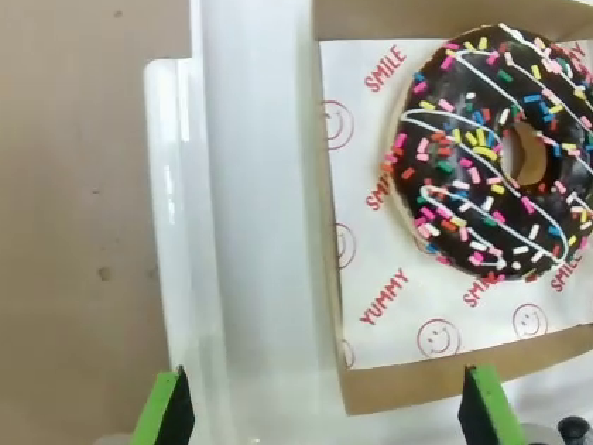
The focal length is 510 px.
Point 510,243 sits 16.3 centimetres from the camera.
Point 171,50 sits 17.4 centimetres from the camera.
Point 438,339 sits 19.8 centimetres from the camera.
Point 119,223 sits 17.9 centimetres from the camera.
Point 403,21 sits 16.9 centimetres from the camera.
